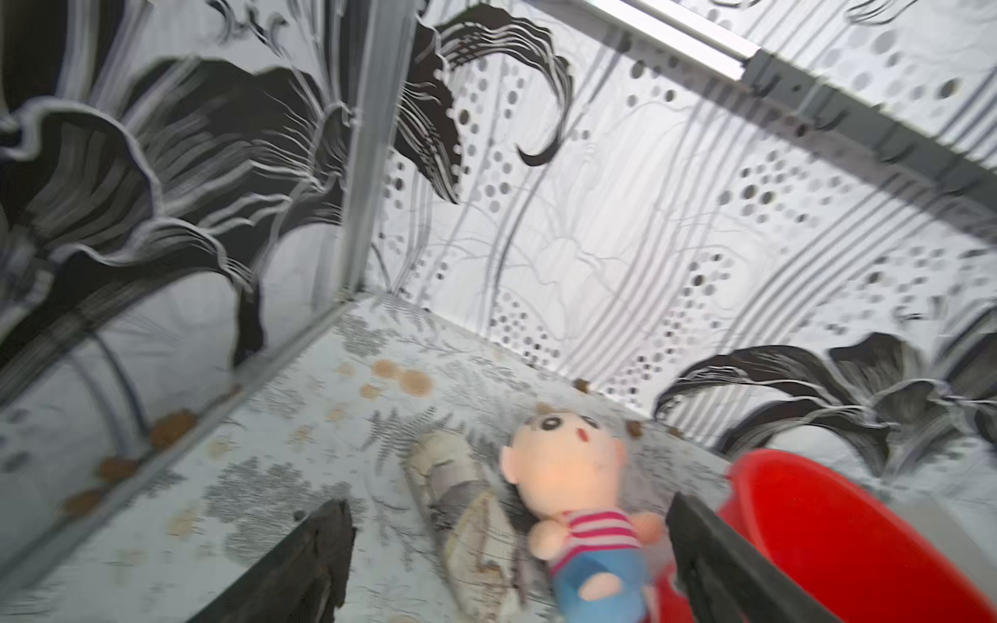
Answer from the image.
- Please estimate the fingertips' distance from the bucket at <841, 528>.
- 39.8 centimeters
